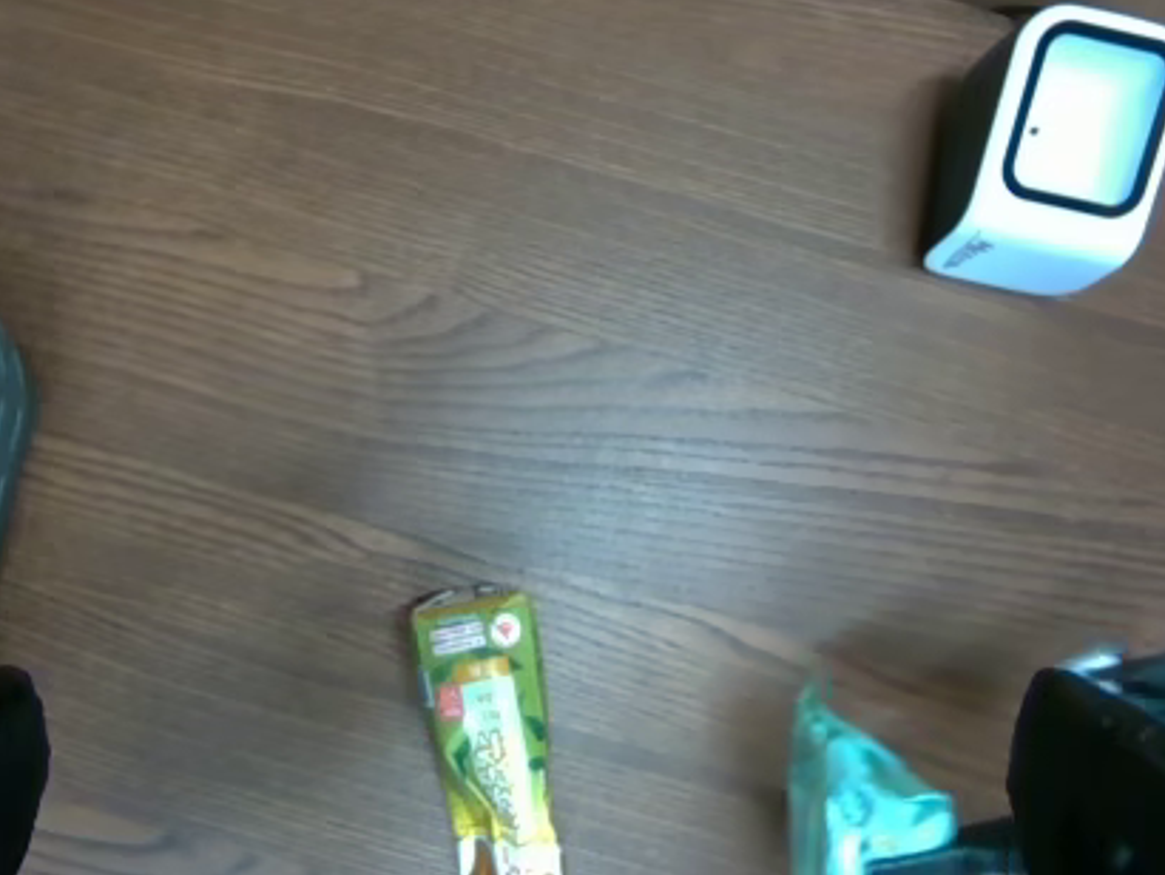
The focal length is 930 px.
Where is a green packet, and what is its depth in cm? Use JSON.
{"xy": [473, 620], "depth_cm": 41.7}
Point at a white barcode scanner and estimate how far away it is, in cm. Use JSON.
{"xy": [1066, 106], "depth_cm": 43.9}
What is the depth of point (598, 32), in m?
0.509
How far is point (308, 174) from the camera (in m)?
0.484
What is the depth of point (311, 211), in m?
0.481
